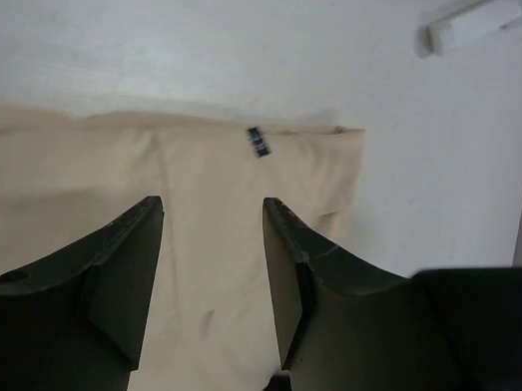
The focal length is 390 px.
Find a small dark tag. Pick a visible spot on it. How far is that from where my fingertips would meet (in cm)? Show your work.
Where the fingertips would meet: at (217, 205), depth ≈ 14.9 cm
Small dark tag: at (258, 141), depth ≈ 29.3 cm
Ahead = object depth − fingertip depth = 29.3 − 14.9 = 14.4 cm
Right of the fingertips ≈ 2.4 cm
Down from the fingertips ≈ -3.3 cm
Total distance = √(ahead² + right² + down²) = √(14.4² + 2.4² + (-3.3)²) = 15.0 cm
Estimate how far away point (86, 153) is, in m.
0.227
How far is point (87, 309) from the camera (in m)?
0.071
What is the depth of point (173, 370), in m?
0.275
